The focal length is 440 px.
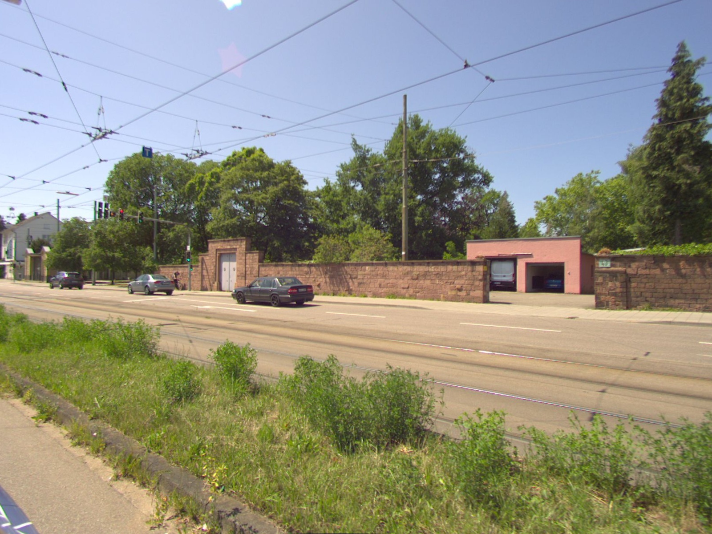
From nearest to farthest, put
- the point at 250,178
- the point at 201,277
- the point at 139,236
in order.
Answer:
the point at 201,277 < the point at 250,178 < the point at 139,236

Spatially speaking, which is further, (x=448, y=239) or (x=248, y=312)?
(x=448, y=239)

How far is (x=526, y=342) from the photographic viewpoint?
10.8 metres

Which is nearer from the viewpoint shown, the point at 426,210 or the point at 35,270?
the point at 426,210

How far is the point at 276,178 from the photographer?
4336cm

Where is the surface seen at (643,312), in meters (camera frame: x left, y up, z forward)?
(-9.93, -1.53, 15.78)

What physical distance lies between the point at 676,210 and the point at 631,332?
484 inches

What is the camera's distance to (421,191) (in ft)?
136

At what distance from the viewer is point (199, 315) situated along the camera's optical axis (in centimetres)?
1712

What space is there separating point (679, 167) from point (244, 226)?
29382 millimetres

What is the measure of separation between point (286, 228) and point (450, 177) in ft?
53.0

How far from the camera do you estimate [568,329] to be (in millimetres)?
12737

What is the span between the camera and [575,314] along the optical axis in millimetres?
15806

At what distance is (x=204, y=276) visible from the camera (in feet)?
115

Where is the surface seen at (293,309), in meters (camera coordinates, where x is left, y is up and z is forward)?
(2.82, -1.87, 19.95)

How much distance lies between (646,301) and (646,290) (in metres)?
0.37

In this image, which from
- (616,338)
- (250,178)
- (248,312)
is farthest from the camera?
(250,178)

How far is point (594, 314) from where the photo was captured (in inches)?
621

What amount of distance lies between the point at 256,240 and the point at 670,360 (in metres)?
35.6

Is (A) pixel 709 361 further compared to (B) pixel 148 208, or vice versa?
(B) pixel 148 208

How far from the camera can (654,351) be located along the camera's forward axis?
9.50m

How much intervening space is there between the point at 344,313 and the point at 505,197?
54.4m

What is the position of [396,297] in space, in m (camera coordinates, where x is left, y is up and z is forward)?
(-2.10, -1.57, 23.22)
